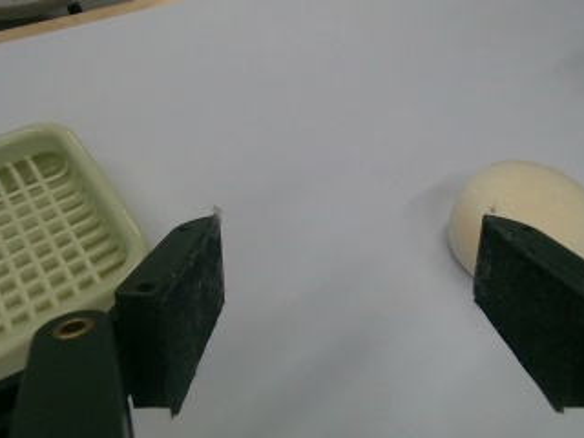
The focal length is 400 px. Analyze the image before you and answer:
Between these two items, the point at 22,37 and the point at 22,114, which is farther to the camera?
the point at 22,37

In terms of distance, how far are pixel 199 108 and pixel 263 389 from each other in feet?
0.627

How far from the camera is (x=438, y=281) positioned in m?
0.189

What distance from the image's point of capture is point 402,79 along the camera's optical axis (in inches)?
11.80

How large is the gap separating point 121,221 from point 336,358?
4.27 inches

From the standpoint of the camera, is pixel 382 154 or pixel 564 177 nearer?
pixel 564 177

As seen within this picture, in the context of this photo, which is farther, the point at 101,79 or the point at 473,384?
the point at 101,79

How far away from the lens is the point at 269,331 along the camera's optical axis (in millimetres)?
174

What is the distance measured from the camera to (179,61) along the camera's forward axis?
0.312 metres

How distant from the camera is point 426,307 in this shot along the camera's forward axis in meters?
0.181

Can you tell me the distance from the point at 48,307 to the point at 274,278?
96mm

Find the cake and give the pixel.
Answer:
[528,214]

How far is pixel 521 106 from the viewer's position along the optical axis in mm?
279

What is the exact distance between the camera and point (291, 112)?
27.2 cm

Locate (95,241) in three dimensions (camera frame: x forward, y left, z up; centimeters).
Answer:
(18.6, 9.0, -1.1)

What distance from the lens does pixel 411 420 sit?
0.151 metres

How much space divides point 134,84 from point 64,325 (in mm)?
261

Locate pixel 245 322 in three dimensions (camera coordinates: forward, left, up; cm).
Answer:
(17.7, 2.0, -4.6)
